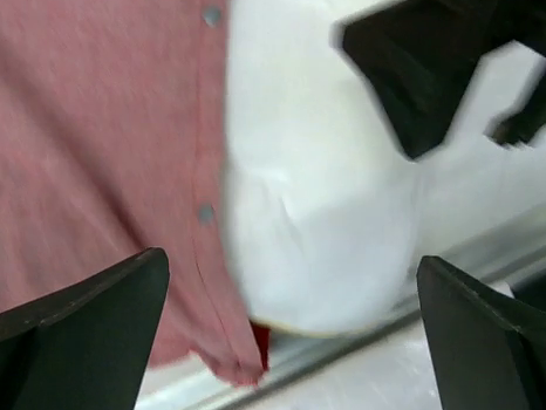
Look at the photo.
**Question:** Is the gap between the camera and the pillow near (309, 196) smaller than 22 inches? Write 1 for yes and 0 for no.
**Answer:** 1

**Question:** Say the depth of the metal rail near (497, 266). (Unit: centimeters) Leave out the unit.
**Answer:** 41.3

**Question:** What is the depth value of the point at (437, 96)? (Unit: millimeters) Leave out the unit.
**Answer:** 157

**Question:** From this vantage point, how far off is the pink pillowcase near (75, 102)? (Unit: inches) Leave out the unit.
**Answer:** 12.1

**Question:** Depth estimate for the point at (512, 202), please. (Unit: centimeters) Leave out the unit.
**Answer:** 41.3

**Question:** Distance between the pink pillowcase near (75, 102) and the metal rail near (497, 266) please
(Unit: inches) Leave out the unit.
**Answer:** 14.8

